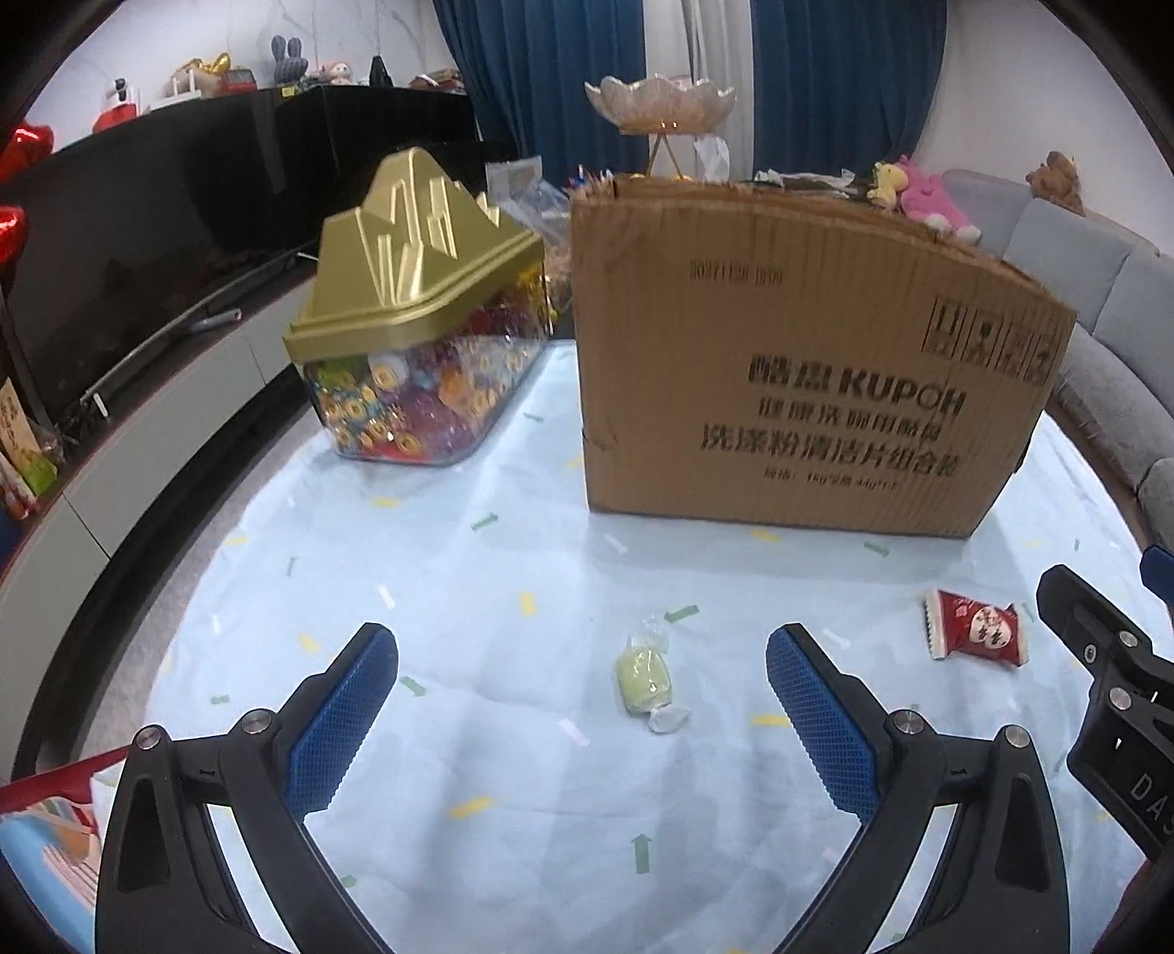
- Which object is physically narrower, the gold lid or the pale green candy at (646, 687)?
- The pale green candy
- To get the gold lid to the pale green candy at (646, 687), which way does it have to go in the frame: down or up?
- Down
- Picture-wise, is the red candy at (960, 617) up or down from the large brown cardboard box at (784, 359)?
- Down
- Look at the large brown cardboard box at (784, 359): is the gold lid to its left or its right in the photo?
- Left
